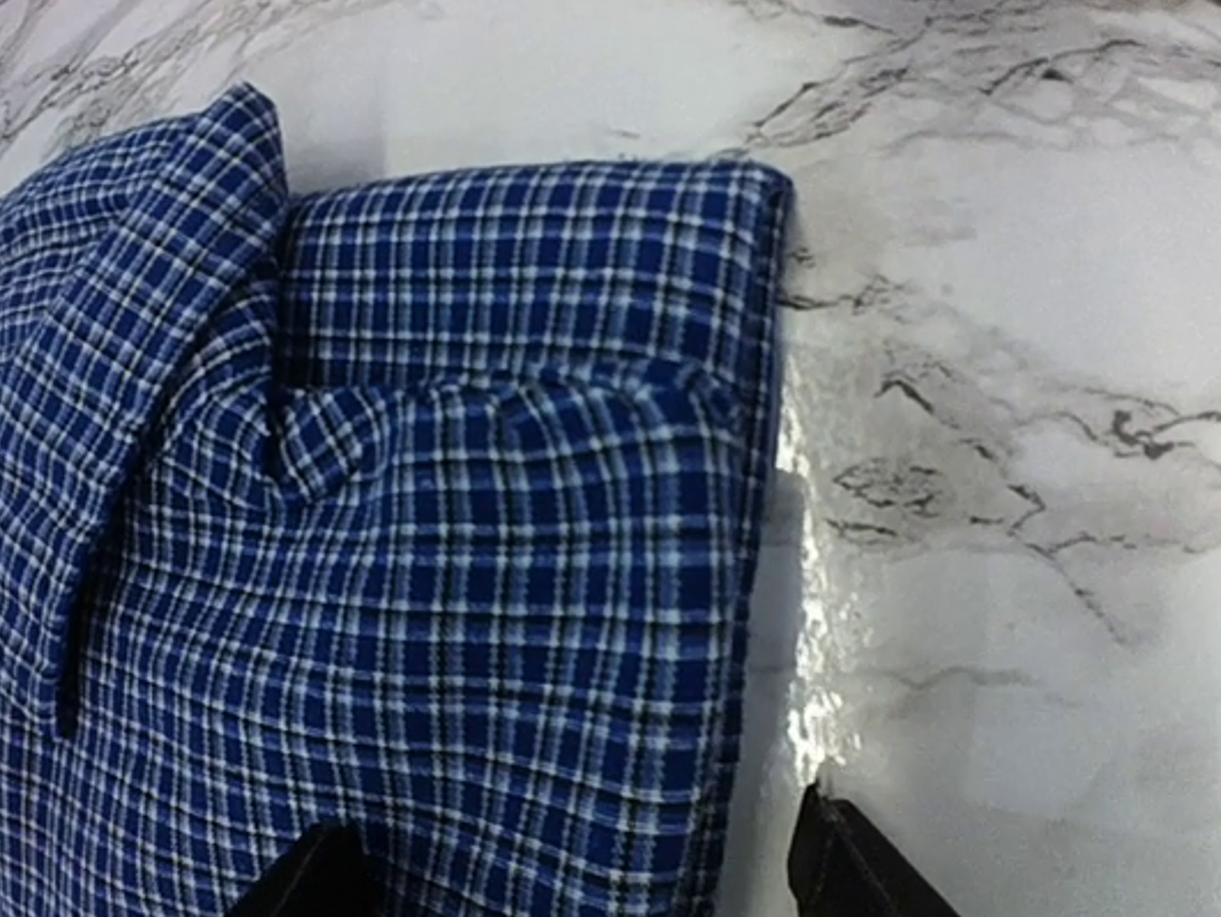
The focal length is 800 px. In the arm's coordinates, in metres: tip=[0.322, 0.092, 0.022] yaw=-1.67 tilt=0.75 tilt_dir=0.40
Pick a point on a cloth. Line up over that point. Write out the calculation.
Cloth: at (342, 508)
Spot straight below the gripper: (574, 863)
Error right in the picture ≈ -0.029 m
Error up in the picture ≈ 0.047 m
Picture right, in the arm's axes = (cos(yaw), sin(yaw)) = (cos(-1.67), sin(-1.67)) = (-0.099, -0.995)
Picture up, in the arm's axes = (-sin(yaw), cos(yaw)) = (0.995, -0.099)
Move = error right × picture right + error up × picture up = -0.029 × (-0.099, -0.995) + 0.047 × (0.995, -0.099) = (0.050, 0.024) m
New position = tip + move = (0.322, 0.092) + (0.050, 0.024) = (0.372, 0.116) m
Length of the move = √(0.050² + 0.024²) = 0.055 m
Lined up to begin with (within 0.02 m)? 0.055 ≥ 0.02, so no
